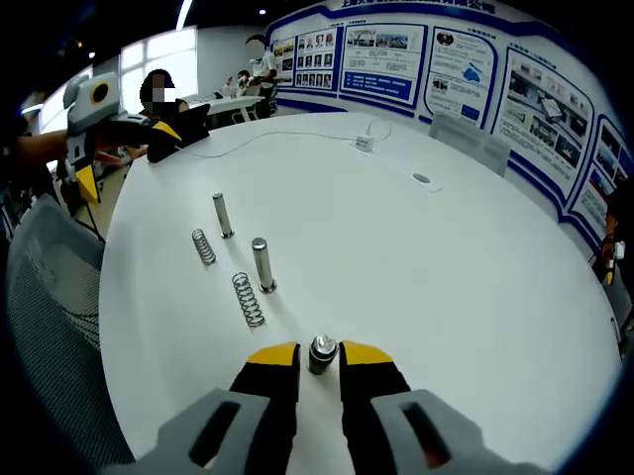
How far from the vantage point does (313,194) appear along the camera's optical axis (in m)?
0.310

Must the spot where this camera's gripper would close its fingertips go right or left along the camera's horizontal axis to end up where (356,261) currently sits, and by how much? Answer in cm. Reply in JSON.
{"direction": "right", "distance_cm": 3.4}

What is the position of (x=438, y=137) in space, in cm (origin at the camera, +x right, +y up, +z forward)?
(56.7, 52.1, 79.2)

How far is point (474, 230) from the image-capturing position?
285 millimetres

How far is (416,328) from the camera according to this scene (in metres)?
0.166

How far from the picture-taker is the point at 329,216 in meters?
0.273

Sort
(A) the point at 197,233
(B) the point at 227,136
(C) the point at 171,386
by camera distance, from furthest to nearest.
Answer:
(B) the point at 227,136 > (A) the point at 197,233 > (C) the point at 171,386

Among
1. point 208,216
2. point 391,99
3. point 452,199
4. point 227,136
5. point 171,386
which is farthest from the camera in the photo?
point 391,99

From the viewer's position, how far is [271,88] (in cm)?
201.5

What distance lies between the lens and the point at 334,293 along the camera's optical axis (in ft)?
0.623

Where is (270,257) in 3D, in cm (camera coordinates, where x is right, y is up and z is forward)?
(-5.2, -1.3, 21.5)

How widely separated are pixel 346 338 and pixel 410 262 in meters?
0.119

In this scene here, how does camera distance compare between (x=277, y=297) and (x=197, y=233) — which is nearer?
(x=277, y=297)

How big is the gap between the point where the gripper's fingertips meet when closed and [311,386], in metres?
0.044

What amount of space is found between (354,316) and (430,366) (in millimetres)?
85

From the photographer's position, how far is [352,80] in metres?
2.077

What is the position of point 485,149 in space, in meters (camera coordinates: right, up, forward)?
(0.775, 0.447, 0.673)

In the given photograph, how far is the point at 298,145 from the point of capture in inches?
18.67

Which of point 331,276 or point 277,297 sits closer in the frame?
point 277,297

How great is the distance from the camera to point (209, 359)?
0.433 ft

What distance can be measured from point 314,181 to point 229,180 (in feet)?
0.498

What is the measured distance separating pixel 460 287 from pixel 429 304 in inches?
2.21

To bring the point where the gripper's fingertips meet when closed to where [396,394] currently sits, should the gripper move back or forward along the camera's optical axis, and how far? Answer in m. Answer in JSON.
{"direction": "back", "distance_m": 0.073}

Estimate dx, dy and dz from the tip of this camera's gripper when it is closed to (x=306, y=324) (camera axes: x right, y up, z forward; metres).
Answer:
(-0.016, -0.005, 0.041)

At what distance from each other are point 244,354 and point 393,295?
146 millimetres

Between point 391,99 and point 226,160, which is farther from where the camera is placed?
point 391,99

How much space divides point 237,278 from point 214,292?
0.027 meters
